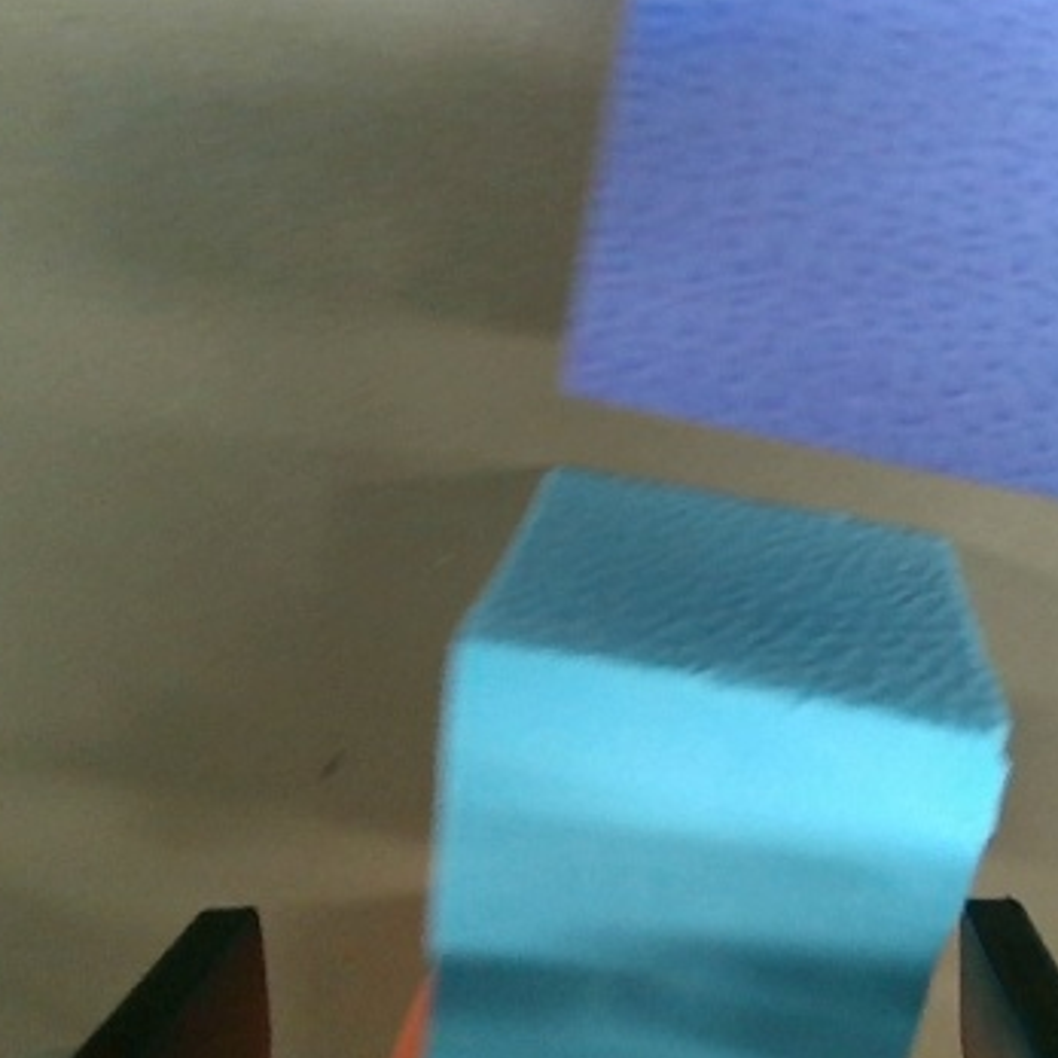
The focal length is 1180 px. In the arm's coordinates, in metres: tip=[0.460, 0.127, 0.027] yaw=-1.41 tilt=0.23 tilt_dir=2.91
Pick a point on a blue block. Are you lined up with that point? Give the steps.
Blue block: at (718, 833)
Where the gripper would land: (616, 931)
Gap right in the image ≈ 0.016 m
Gap up in the image ≈ 0.037 m
Image right, in the arm's axes = (cos(yaw), sin(yaw)) = (cos(-1.41), sin(-1.41)) = (0.160, -0.987)
Image up, in the arm's axes = (-sin(yaw), cos(yaw)) = (0.987, 0.160)
Move = gap right × image right + gap up × image up = 0.016 × (0.160, -0.987) + 0.037 × (0.987, 0.160) = (0.039, -0.010) m
Goal = tip + move = (0.460, 0.127) + (0.039, -0.010) = (0.499, 0.117) m
Length of the move = √(0.039² + (-0.010)²) = 0.040 m
Lined up (within 0.02 m)? 0.040 ≥ 0.02, so no
